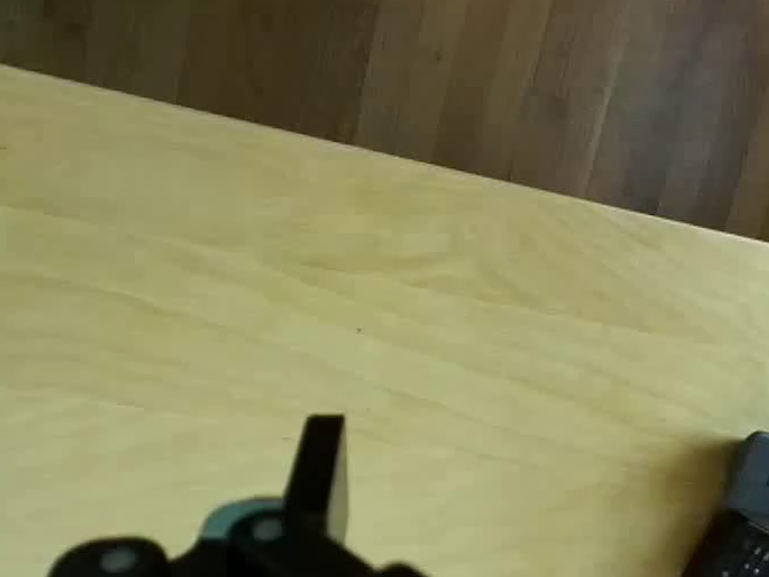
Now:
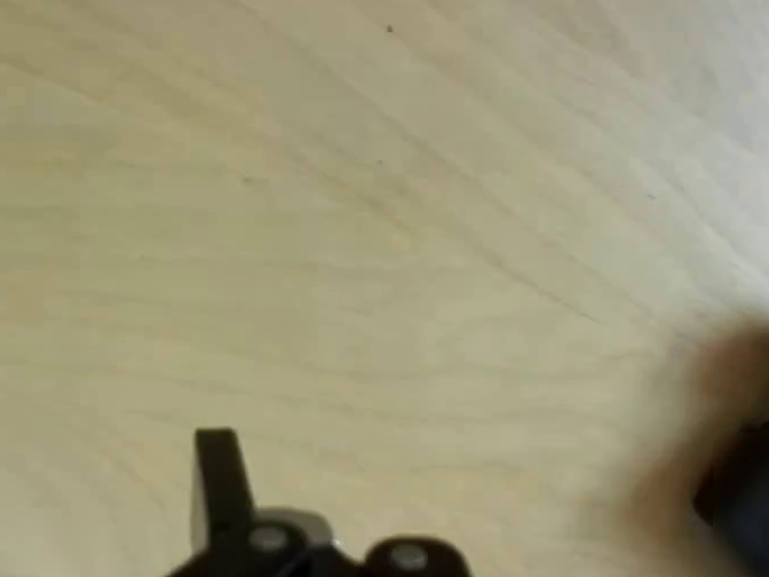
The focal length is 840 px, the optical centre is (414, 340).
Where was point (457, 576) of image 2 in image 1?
on the gripper
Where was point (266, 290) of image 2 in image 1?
[18, 565]
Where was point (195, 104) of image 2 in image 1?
out of view
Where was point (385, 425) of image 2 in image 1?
out of view
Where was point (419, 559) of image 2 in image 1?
on the gripper
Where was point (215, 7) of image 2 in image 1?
out of view
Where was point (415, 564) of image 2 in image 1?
on the gripper
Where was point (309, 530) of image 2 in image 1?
on the gripper
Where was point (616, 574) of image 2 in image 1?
out of view
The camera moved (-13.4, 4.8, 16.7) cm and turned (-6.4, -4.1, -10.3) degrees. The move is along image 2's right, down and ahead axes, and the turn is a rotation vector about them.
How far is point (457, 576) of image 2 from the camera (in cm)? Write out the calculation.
In image 1: it moves with the camera, so can't triangulate
Depth by eye ~ 9.6 cm
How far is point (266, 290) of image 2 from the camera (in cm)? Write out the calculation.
In image 1: (18, 565)
Lens distortion: small
Corrected for the turn = (18, 565) rotated by (6.4, 4.1, 10.3) degrees = (72, 397)
Shift in x = 72 - 266 = -194 px
Pixels from centre = 72 - 414 = -342 px
Depth = (focal length * move right - pixels from centre * move ahead) / shift = (840 * (-13.4) - (-342) * 16.7) / (-194) = (-11256 - (-5711.4)) / (-194) = -5544.6 / (-194) = 28.6 cm
